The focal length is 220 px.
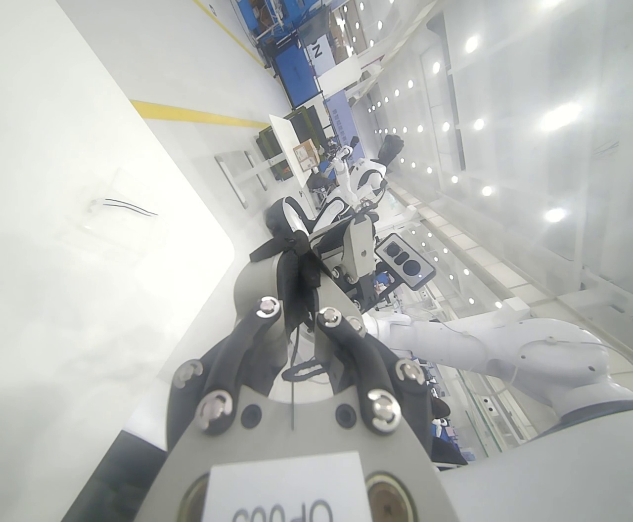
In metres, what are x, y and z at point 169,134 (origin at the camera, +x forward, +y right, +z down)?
(1.477, -0.905, -0.835)

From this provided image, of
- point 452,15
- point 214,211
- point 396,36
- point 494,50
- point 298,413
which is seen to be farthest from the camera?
point 396,36

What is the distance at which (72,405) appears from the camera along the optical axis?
0.746 ft

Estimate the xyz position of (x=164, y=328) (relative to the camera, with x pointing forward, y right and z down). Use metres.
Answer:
(0.341, -0.217, 0.108)

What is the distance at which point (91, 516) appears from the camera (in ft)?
0.70

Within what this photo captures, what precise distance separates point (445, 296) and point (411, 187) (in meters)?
3.36

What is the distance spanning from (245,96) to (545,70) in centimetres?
432.9

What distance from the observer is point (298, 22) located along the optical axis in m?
4.62

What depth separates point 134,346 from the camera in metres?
0.30

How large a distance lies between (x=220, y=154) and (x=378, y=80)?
6.87 metres

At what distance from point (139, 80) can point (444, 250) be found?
22.178 ft

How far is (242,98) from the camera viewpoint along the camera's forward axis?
309.2 cm

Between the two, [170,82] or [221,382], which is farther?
[170,82]

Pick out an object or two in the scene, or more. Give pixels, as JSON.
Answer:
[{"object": "thin black strand", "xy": [293, 400]}]

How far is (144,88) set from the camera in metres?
1.42

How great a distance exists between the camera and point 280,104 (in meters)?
5.25

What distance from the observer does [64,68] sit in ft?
1.11

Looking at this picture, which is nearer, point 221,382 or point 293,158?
point 221,382
